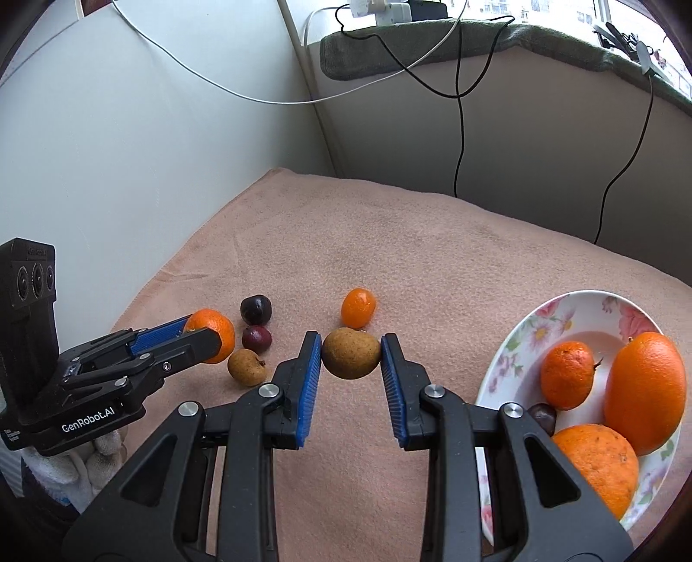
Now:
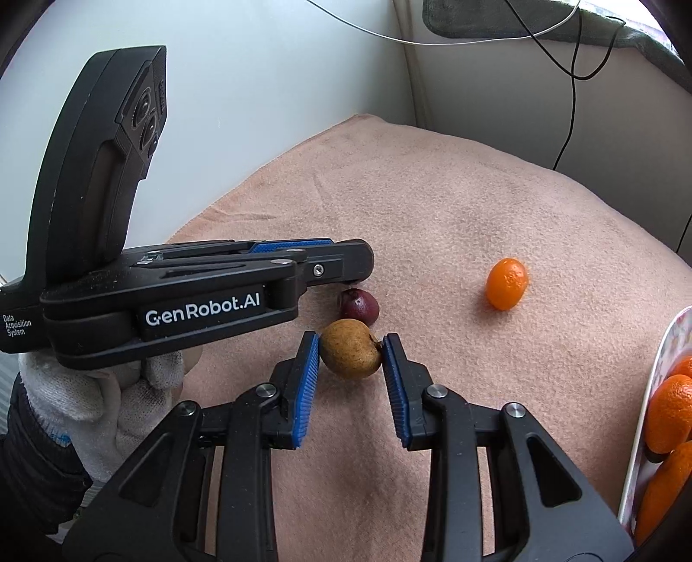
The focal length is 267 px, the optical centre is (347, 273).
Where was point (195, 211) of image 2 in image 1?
[150, 274]
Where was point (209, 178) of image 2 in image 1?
[156, 247]
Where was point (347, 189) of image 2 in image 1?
[256, 246]
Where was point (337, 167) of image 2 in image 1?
[250, 226]
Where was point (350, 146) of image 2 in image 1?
[262, 204]
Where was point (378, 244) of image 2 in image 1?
[273, 289]
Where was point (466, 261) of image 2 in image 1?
[334, 293]
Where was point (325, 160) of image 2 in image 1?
[243, 220]
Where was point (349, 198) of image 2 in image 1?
[257, 254]
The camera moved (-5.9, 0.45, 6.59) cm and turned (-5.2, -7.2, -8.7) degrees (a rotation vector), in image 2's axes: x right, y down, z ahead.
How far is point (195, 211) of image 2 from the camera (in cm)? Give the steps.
Same point in image 1: (150, 274)
Lens distortion: too large to triangulate
Depth ≈ 24.8 cm
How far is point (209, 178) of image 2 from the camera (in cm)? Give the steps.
Same point in image 1: (156, 247)
Lens distortion: too large to triangulate
Depth ≈ 24.3 cm
